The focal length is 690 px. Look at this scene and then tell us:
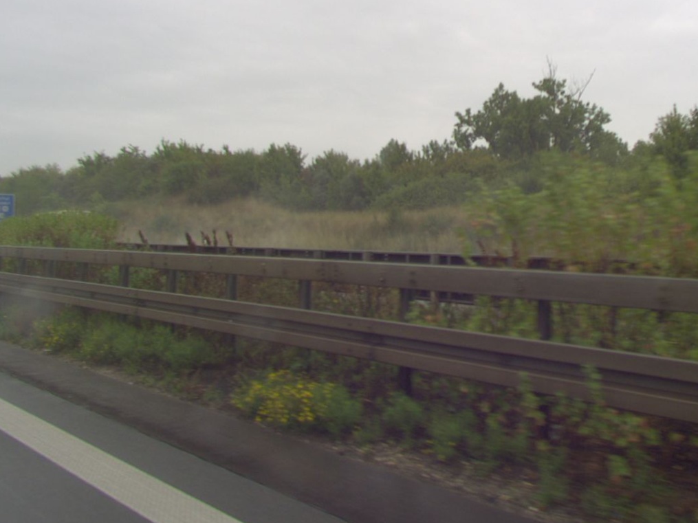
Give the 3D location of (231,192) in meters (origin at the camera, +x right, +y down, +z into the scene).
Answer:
(-11.45, -6.74, 70.58)

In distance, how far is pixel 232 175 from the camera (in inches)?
2844

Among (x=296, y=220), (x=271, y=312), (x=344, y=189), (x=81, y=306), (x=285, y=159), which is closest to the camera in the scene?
(x=81, y=306)

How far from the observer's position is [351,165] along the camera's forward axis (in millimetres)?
69228

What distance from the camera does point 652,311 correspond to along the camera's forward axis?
3856 mm

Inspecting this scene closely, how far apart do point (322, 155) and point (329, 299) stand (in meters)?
60.6

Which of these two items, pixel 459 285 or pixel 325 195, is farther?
pixel 325 195

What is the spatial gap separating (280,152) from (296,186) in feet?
23.2

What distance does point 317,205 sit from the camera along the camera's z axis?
218 ft

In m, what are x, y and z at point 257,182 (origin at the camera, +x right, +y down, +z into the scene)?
(-8.90, -7.78, 70.43)

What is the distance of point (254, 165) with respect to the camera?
237 ft

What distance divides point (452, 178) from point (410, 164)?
51.5 feet

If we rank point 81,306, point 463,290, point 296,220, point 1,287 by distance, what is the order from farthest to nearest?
1. point 296,220
2. point 1,287
3. point 81,306
4. point 463,290

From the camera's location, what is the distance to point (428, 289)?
500cm

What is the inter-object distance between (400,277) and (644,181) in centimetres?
3741

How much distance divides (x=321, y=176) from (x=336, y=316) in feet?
188

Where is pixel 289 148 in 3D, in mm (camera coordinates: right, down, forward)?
(-6176, -11692, 73903)

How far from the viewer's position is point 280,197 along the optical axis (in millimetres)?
69516

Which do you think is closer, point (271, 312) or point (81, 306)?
point (81, 306)

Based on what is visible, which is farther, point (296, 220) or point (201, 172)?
point (201, 172)

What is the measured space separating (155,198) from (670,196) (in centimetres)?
6295

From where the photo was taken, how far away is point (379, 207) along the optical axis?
5684 cm

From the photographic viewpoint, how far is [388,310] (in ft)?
30.0
